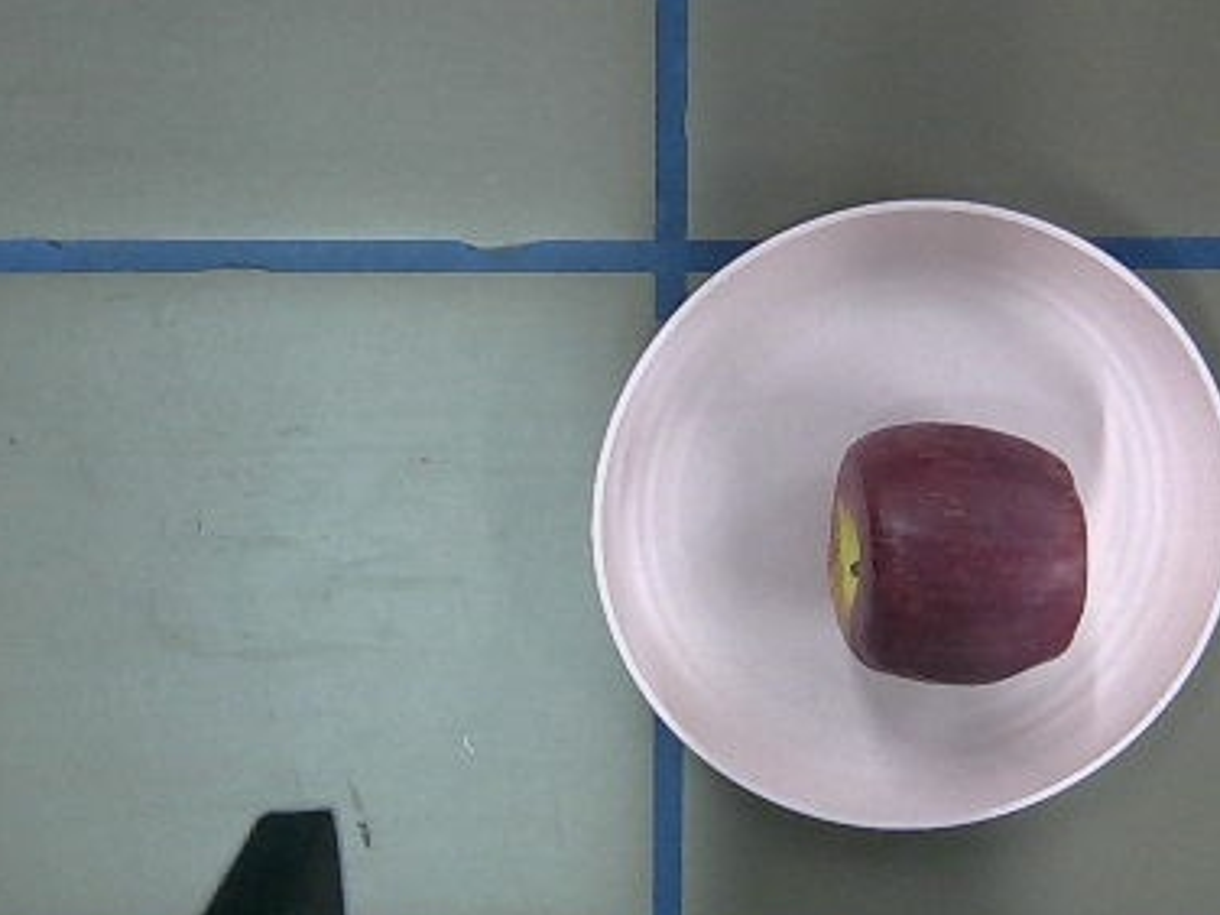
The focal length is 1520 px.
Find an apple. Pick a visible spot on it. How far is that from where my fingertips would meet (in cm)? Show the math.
Where the fingertips would meet: pixel (794, 846), depth ≈ 15.9 cm
Apple: pixel (958, 517), depth ≈ 40.9 cm
Forward = object depth − fingertip depth = 40.9 − 15.9 = 25.0 cm
Right of the fingertips ≈ 6.2 cm
Down from the fingertips ≈ -2.8 cm
Straight-line distance = √(forward² + right² + down²) = √(25.0² + 6.2² + (-2.8)²) = 25.9 cm
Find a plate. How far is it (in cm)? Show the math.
Location: (893, 313)
Edge pixels: (687, 743), (1144, 286)
Apparent size = √((1144 − 687)² + (743 − 286)²) = 646 px
Physical size ≈ 19.6 cm
Depth = focal length × physical size / apparent size = 1520 × 19.6 / 646 = 46.1 cm
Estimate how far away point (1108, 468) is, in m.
0.482
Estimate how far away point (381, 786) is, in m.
0.507
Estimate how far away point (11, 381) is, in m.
0.476
